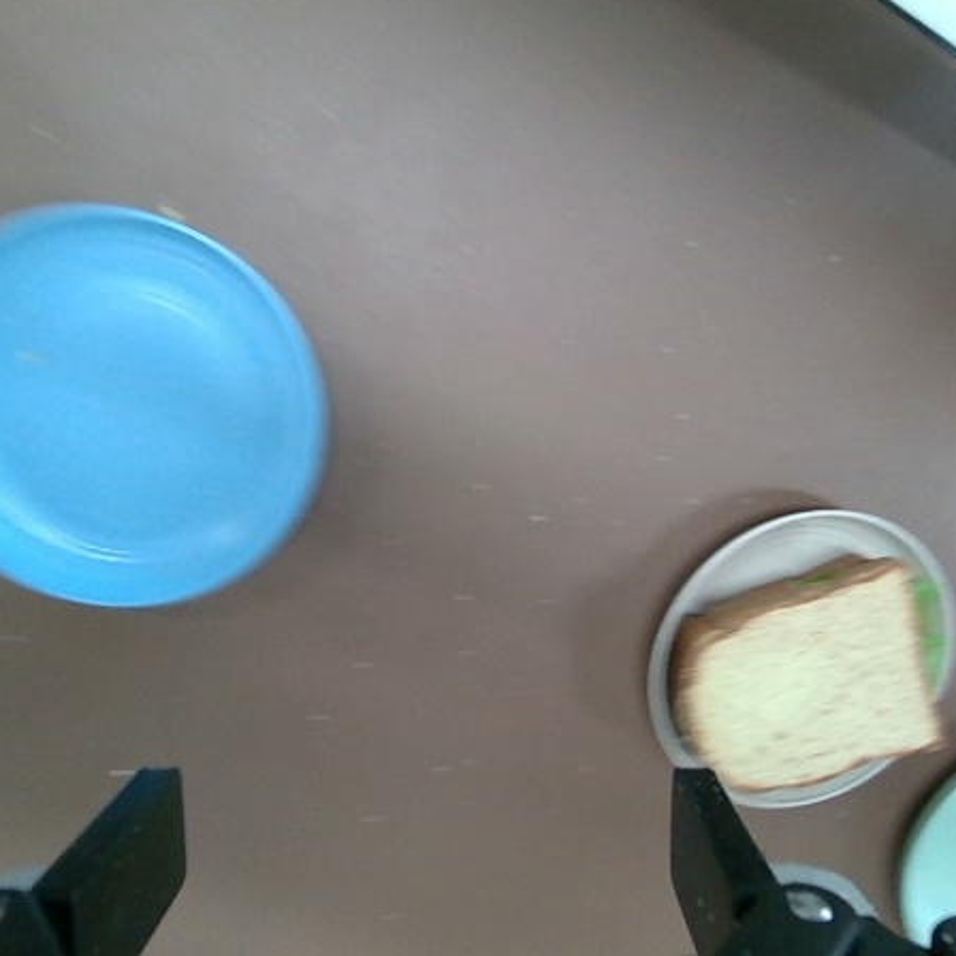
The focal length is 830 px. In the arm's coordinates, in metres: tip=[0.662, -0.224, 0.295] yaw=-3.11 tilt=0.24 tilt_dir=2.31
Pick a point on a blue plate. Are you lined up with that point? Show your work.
Blue plate: at (107, 410)
Going straight down, the gripper lands at: (376, 441)
Offset right in the picture ≈ -0.134 m
Offset up in the picture ≈ 0.025 m
Picture right, in the arm's axes = (cos(yaw), sin(yaw)) = (cos(-3.11), sin(-3.11)) = (-1.000, -0.032)
Picture up, in the arm's axes = (-sin(yaw), cos(yaw)) = (0.032, -1.000)
Move = offset right * picture right + offset up * picture up = -0.134 * (-1.000, -0.032) + 0.025 * (0.032, -1.000) = (0.135, -0.021) m
Goal = tip + move = (0.662, -0.224) + (0.135, -0.021) = (0.797, -0.245) m
Length of the move = sqrt(0.135^2 + (-0.021)^2) = 0.137 m
Lined up (within 0.02 m)? 0.137 >= 0.02, so no
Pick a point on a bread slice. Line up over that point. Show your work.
Bread slice: at (801, 681)
Going straight down, the gripper lands at: (376, 441)
Offset right in the picture ≈ 0.248 m
Offset up in the picture ≈ -0.158 m
Picture right, in the arm's axes = (cos(yaw), sin(yaw)) = (cos(-3.11), sin(-3.11)) = (-1.000, -0.032)
Picture up, in the arm's axes = (-sin(yaw), cos(yaw)) = (0.032, -1.000)
Move = offset right * picture right + offset up * picture up = 0.248 * (-1.000, -0.032) + (-0.158) * (0.032, -1.000) = (-0.253, 0.150) m
Goal = tip + move = (0.662, -0.224) + (-0.253, 0.150) = (0.409, -0.074) m
Length of the move = sqrt((-0.253)^2 + 0.150^2) = 0.294 m
Lined up to begin with (within 0.02 m)? 0.294 >= 0.02, so no
